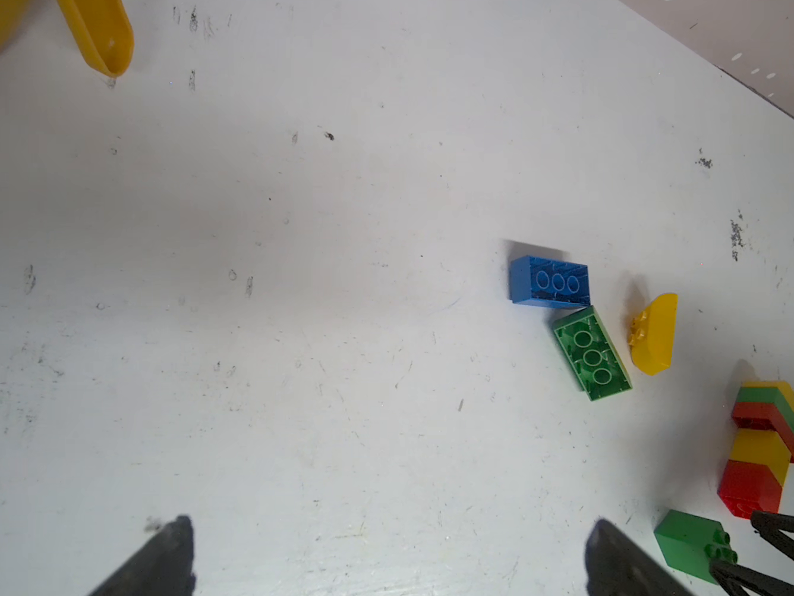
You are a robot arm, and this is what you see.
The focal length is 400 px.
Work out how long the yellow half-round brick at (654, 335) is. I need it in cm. 6.1 centimeters
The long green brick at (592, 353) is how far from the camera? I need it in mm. 317 millimeters
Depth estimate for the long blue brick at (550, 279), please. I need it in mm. 304 millimeters
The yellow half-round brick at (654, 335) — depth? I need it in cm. 33.9 centimeters
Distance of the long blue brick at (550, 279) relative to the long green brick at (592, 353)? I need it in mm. 67 millimeters
